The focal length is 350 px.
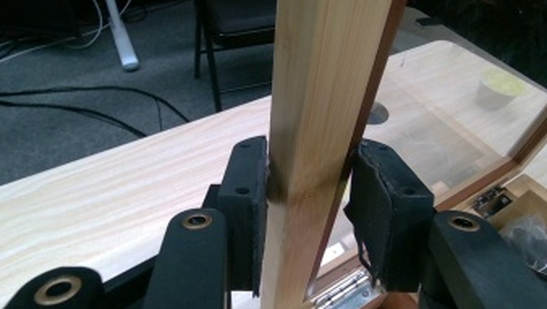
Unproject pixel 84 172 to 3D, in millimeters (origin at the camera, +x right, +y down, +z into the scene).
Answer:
(-186, 17, 351)

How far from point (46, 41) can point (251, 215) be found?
2059 mm

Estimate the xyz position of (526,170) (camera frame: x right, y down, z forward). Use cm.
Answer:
(27.4, 1.7, 37.1)

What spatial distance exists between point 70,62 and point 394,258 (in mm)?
1850

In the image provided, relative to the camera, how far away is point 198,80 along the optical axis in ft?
5.094

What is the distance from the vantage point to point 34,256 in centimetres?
28.8

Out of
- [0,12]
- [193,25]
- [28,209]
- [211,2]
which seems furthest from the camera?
[193,25]

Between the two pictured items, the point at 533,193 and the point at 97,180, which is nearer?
the point at 533,193

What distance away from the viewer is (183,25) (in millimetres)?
1905

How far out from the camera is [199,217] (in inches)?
2.82

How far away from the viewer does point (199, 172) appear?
35.6 centimetres

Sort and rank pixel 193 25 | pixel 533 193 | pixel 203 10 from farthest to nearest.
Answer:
pixel 193 25 → pixel 203 10 → pixel 533 193

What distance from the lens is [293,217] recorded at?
0.104 m

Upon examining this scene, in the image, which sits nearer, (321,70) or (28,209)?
(321,70)

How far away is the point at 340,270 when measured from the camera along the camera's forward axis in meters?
0.195

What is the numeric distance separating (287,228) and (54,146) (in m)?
1.368

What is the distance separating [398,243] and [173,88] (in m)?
1.524

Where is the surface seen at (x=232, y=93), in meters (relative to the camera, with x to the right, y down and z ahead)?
(-0.173, -0.260, 1.486)

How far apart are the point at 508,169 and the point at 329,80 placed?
0.258 meters

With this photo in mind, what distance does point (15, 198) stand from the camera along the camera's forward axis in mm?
326

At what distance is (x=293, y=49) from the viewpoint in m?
0.072

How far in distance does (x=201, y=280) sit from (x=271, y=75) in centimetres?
159.7

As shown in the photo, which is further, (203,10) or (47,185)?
(203,10)
